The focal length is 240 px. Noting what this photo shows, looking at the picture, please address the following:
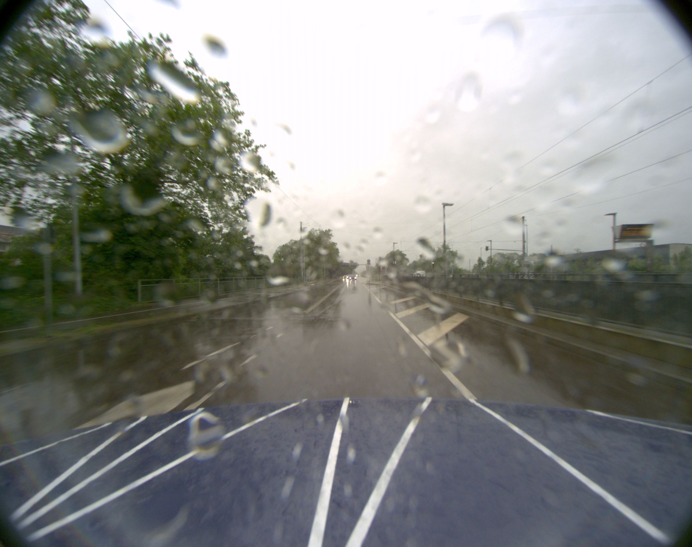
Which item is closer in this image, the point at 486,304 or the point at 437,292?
the point at 486,304

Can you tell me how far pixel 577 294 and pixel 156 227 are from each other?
17679 mm

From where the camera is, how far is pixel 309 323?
8.67m

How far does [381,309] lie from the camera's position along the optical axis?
11.1 meters

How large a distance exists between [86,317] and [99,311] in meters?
0.71

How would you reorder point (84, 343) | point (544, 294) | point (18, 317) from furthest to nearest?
point (18, 317) → point (84, 343) → point (544, 294)

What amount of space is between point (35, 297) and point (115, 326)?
5.15 metres

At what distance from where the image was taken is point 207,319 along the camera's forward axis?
1053 centimetres

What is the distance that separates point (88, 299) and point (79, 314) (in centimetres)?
163

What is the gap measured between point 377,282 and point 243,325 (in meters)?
31.9

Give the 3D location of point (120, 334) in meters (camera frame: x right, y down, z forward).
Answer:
(-6.77, 1.74, 7.24)

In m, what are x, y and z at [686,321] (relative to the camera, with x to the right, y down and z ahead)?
(4.58, 0.61, 3.28)

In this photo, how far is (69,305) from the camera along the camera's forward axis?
380 inches

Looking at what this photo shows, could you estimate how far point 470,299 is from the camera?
9.63 metres

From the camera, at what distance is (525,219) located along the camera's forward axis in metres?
44.6

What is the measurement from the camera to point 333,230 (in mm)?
59587

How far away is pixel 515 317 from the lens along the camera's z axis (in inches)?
259

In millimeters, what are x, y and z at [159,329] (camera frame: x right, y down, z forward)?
(-6487, 1848, 8374)

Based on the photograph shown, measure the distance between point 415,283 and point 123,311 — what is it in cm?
1683

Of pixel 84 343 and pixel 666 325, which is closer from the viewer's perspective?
pixel 666 325

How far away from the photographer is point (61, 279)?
11.8m

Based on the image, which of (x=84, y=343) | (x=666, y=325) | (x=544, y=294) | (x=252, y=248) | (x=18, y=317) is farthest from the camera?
(x=252, y=248)

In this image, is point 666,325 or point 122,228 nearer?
point 666,325
